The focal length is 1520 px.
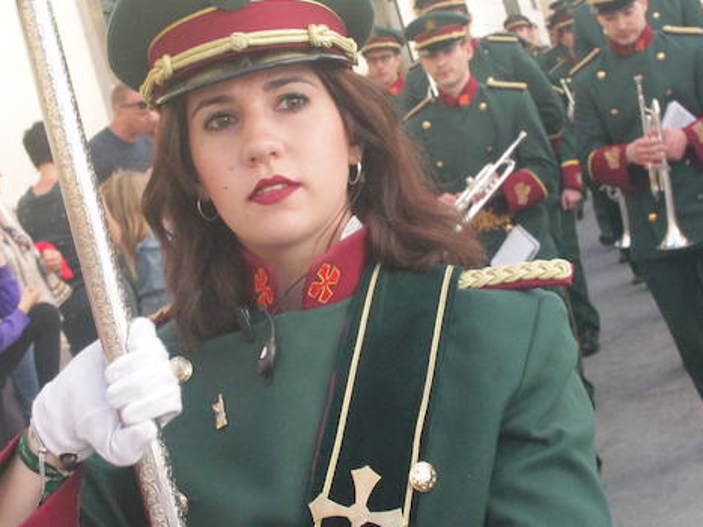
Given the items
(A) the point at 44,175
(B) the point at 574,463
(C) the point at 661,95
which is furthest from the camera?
(A) the point at 44,175

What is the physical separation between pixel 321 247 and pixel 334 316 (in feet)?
0.60

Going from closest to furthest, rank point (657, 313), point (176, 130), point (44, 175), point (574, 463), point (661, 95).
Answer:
point (574, 463) < point (176, 130) < point (661, 95) < point (44, 175) < point (657, 313)

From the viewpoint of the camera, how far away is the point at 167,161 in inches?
96.3

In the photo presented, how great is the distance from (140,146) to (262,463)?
19.0ft

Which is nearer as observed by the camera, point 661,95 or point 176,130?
point 176,130

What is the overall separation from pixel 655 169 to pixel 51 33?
15.6 ft

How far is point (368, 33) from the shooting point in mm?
2453

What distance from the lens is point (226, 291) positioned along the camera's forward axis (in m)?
2.39

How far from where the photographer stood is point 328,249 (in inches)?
92.4

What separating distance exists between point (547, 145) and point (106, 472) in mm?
5190

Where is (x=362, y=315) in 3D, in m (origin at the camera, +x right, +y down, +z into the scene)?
(0.01, 0.07, 2.18)

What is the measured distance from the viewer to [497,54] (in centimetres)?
882

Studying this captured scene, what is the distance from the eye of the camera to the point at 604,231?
13868mm

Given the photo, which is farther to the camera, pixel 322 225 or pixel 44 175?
pixel 44 175

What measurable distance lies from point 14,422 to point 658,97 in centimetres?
323

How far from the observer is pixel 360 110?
2384mm

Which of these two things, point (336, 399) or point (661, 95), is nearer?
point (336, 399)

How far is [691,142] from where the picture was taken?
6.45 metres

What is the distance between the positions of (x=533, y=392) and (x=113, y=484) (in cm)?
66

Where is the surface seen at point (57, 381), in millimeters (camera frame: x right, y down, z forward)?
(-419, 169, 2156)

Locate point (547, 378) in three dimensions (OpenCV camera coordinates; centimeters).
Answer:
(27, 16, 211)

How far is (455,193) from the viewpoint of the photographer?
23.8 ft
